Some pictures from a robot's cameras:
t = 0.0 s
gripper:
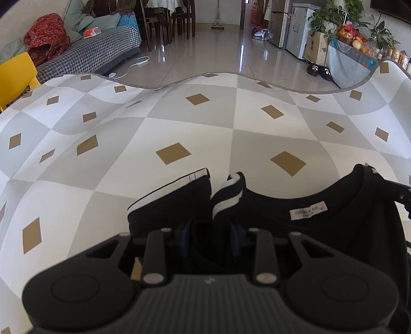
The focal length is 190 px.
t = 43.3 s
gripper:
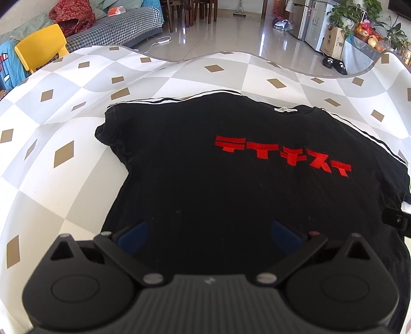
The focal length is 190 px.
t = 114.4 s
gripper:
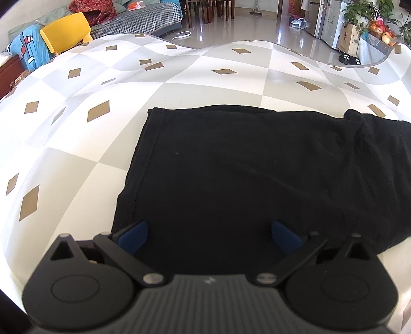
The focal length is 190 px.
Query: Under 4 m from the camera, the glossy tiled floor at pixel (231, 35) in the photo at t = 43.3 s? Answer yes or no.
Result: yes
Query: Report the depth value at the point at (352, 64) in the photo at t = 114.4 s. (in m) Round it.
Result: It's 1.20 m away.
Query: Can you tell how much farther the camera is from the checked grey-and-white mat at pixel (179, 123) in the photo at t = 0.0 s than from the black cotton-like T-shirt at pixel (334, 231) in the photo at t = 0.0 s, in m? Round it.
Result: By about 0.20 m.
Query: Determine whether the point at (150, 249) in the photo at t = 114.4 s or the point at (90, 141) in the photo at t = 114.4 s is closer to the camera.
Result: That's the point at (150, 249) in the photo at t = 114.4 s.
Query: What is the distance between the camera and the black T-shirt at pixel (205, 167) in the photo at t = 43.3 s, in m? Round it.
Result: Around 0.24 m.
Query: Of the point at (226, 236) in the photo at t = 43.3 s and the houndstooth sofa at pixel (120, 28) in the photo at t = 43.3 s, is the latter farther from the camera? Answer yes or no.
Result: yes
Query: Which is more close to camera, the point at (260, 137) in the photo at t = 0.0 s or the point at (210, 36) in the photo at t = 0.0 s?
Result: The point at (260, 137) in the photo at t = 0.0 s is nearer.
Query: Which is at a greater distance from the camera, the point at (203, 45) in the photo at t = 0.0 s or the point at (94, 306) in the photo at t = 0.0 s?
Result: It would be the point at (203, 45) in the photo at t = 0.0 s.
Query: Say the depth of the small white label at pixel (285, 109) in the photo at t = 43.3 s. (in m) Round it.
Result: Looks like 0.31 m.
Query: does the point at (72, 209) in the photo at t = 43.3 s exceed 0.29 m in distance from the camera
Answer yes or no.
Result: no
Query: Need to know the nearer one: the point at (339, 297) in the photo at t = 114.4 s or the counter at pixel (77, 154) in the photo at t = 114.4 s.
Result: Going with the point at (339, 297) in the photo at t = 114.4 s.
